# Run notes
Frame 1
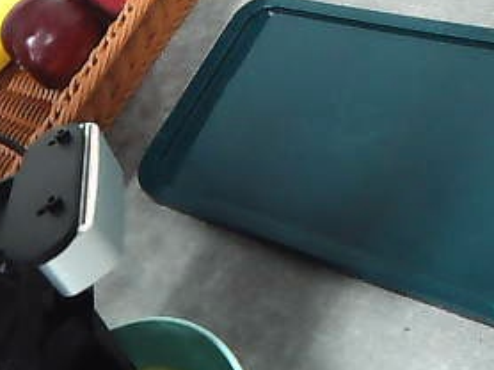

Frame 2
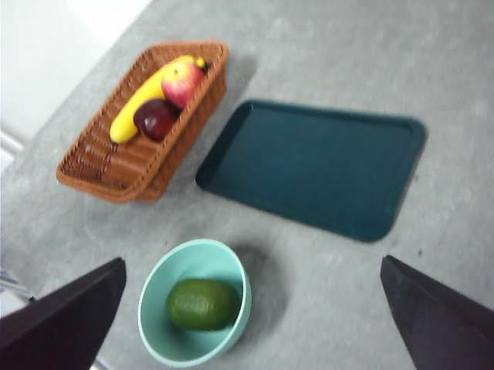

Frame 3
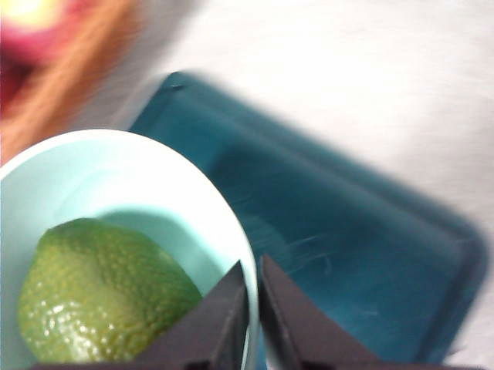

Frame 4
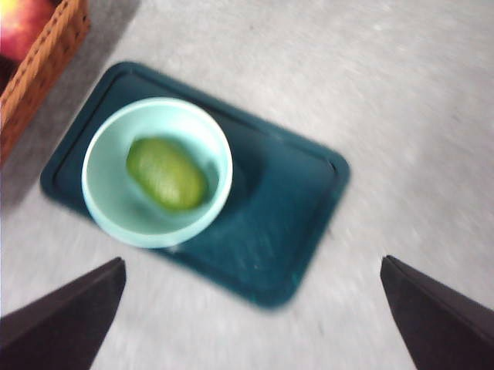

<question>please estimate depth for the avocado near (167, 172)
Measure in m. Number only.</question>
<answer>0.281</answer>
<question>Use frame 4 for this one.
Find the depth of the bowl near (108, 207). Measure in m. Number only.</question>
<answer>0.284</answer>
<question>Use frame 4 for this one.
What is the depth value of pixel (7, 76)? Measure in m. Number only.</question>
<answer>0.328</answer>
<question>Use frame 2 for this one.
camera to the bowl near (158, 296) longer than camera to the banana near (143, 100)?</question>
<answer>Nope</answer>
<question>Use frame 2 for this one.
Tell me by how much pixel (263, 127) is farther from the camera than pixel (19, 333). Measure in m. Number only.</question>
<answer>0.420</answer>
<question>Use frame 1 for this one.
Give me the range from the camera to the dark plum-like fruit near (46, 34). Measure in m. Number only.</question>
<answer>0.514</answer>
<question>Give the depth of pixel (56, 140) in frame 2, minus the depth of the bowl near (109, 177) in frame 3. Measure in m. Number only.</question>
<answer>0.578</answer>
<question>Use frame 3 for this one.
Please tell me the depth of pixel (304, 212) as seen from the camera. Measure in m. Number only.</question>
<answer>0.239</answer>
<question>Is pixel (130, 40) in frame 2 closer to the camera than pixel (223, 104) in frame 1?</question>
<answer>Nope</answer>
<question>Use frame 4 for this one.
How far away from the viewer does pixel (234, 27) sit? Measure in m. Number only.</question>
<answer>0.370</answer>
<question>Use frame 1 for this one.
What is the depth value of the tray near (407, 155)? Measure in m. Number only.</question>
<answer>0.430</answer>
